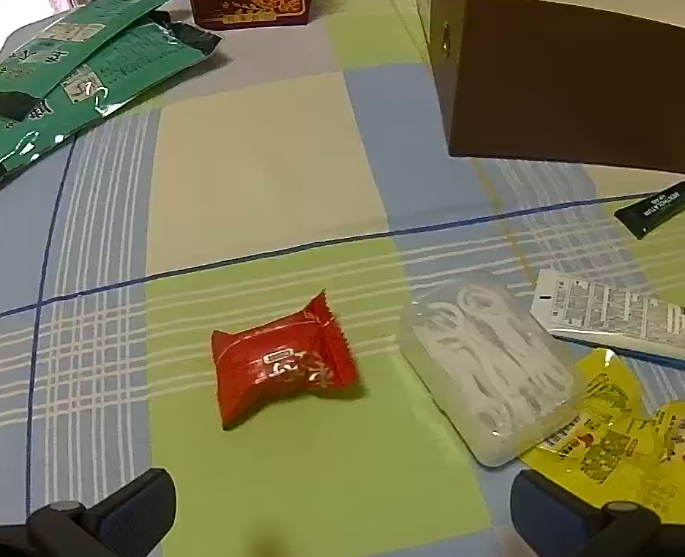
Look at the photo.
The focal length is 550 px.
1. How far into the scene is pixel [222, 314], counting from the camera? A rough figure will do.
Around 29 centimetres.
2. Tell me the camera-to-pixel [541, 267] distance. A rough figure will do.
Roughly 30 centimetres.
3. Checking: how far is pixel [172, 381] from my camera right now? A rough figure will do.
Maybe 27 centimetres.
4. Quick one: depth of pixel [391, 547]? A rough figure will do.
Close to 21 centimetres.
